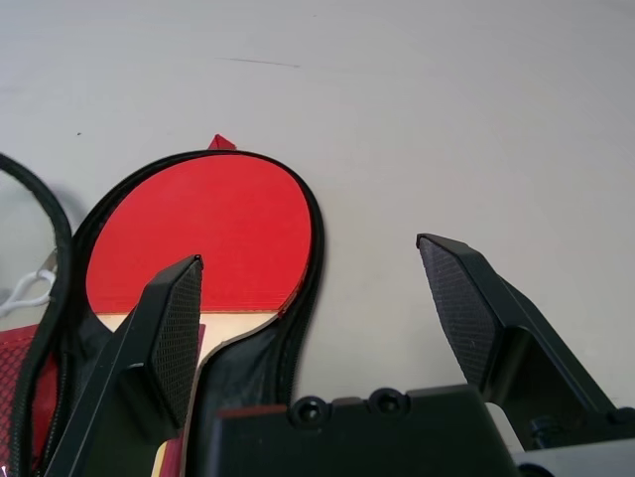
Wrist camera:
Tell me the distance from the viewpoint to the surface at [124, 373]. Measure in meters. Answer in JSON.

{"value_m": 0.079}

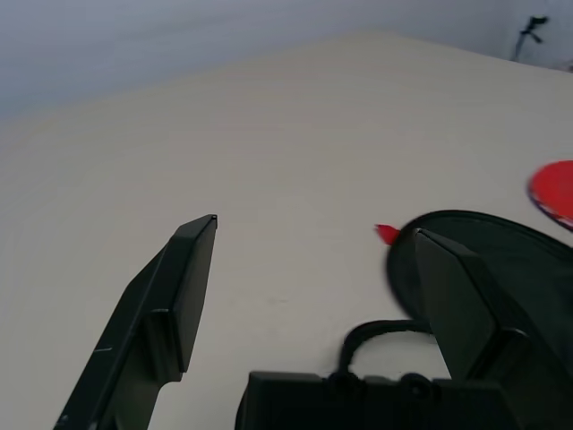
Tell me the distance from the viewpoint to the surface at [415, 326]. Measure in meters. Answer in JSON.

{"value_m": 0.243}

